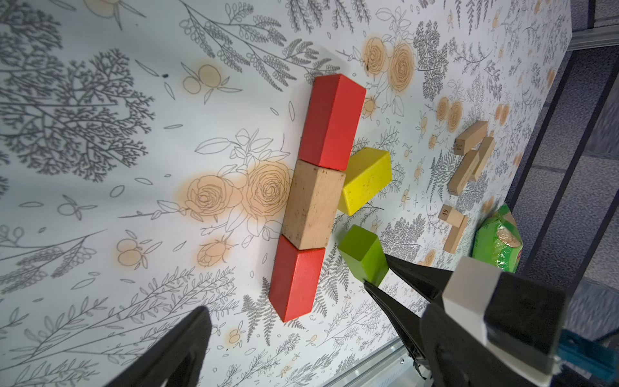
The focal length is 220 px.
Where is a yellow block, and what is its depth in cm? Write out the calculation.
Position in the image: (368, 171)
Edges: (362, 206), (374, 148)
Size in pixels = √((374 - 362)² + (206 - 148)²) = 59 px
True size ≈ 5.1 cm
Distance = focal length × true size / size in pixels = 220 × 5.1 / 59 = 19.0 cm
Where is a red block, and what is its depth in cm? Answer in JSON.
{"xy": [336, 102], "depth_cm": 14.5}
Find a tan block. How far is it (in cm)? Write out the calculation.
Position in the image: (317, 182)
Edges: (300, 249), (321, 167)
Size in pixels = √((321 - 300)² + (249 - 167)²) = 85 px
True size ≈ 5.9 cm
Distance = focal length × true size / size in pixels = 220 × 5.9 / 85 = 15.3 cm
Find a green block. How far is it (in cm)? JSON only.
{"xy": [359, 247], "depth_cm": 20.9}
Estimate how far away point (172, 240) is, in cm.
13.6
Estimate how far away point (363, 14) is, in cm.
17.1
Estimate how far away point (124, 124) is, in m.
0.108
